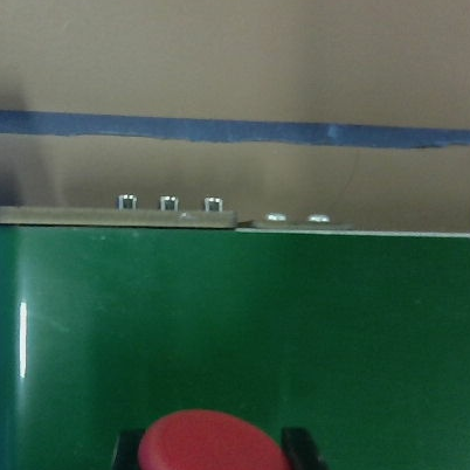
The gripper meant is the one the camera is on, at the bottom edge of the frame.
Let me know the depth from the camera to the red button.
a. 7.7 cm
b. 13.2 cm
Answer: b.
